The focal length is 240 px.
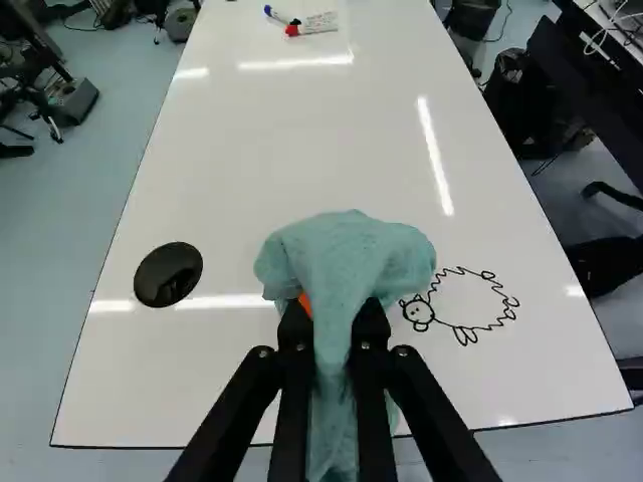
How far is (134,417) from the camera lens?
231 mm

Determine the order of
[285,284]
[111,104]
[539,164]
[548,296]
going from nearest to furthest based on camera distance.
[285,284] → [548,296] → [539,164] → [111,104]

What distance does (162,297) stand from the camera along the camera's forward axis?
279 millimetres

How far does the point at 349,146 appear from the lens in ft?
1.263

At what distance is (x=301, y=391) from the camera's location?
103mm

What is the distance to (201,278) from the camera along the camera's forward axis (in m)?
0.294

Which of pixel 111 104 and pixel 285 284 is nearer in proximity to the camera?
pixel 285 284

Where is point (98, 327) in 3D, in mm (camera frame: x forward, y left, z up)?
(268, 266, -88)

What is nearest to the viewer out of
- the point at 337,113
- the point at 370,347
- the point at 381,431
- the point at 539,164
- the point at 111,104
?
the point at 381,431

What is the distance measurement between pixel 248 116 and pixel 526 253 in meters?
0.475

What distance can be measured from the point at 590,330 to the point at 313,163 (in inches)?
15.76

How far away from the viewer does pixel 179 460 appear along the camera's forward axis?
8.0 centimetres

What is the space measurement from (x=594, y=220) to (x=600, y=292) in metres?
0.468

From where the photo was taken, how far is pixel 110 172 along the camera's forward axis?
1444 mm

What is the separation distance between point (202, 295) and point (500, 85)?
1486 mm

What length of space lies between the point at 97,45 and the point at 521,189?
3669mm

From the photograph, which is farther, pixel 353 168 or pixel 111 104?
pixel 111 104

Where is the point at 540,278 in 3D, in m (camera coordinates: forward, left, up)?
(0.283, -0.248, -0.033)

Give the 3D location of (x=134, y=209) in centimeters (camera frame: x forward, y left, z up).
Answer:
(34.4, 28.7, 6.0)

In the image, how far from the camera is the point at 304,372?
11.0 cm

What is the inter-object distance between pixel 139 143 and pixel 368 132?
1814 mm

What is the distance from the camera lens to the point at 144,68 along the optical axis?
191.9 cm

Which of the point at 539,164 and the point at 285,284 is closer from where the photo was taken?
the point at 285,284
